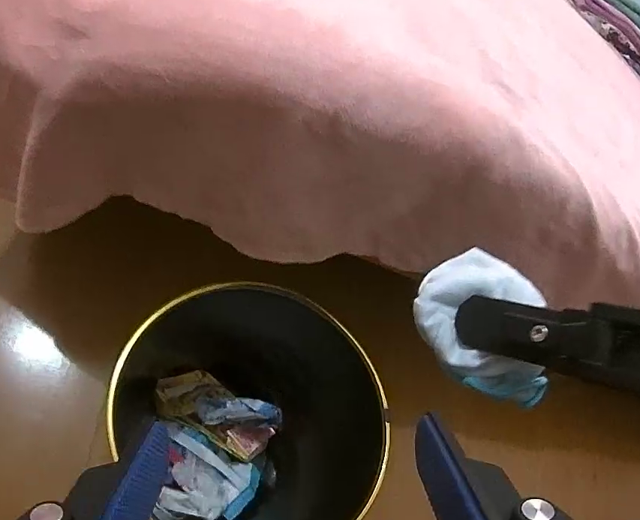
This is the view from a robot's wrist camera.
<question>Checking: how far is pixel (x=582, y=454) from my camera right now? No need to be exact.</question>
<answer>I'd estimate 83cm.</answer>
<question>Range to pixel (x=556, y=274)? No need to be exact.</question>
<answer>Close to 47cm.</answer>
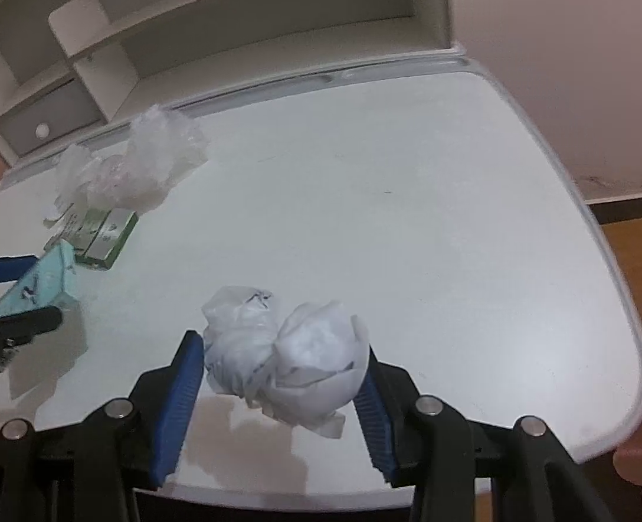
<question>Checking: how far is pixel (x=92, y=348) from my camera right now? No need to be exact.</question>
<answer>I'd estimate 22cm.</answer>
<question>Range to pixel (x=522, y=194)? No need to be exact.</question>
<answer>Close to 24cm.</answer>
